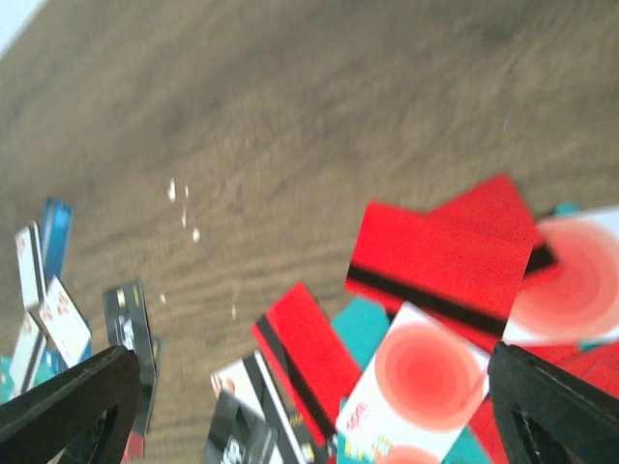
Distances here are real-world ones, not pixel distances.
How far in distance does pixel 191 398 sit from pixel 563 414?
0.273m

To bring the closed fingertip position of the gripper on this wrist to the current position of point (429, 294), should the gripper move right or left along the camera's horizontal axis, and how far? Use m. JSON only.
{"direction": "right", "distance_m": 0.062}

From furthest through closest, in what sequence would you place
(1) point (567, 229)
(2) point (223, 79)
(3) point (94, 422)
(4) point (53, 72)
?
(4) point (53, 72) > (2) point (223, 79) > (1) point (567, 229) > (3) point (94, 422)

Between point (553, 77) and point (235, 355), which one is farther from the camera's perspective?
point (235, 355)

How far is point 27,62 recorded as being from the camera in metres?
0.436

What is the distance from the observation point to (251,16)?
10.42 inches

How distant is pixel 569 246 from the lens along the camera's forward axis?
16.5 cm

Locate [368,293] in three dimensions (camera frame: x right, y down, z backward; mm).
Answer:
(34, 35, -214)

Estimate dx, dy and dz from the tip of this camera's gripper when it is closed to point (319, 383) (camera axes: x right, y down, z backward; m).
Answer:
(0.006, 0.058, -0.134)

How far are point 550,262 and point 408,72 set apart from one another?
121 mm

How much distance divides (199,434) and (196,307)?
0.311ft

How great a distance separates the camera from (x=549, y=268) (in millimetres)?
168

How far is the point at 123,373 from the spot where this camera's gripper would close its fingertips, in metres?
0.046

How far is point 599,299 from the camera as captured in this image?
0.159 metres

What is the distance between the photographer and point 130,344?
324mm

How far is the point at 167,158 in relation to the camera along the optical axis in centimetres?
30.7

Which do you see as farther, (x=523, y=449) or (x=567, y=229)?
(x=567, y=229)

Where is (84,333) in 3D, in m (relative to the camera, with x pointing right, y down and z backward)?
(-0.216, 0.099, -0.362)

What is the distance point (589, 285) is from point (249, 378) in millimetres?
204

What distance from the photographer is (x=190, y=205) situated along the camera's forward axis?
0.293 metres

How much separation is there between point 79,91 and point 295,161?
0.279m

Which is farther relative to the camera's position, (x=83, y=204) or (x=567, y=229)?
(x=83, y=204)

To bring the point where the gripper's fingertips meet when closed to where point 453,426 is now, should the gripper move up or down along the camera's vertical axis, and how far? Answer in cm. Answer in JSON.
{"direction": "down", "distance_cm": 6.2}

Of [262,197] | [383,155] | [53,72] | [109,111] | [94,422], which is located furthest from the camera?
[53,72]

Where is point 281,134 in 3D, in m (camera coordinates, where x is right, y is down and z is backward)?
(-0.017, -0.064, -0.249)

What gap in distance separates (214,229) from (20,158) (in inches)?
12.81

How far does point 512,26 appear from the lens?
18.1cm
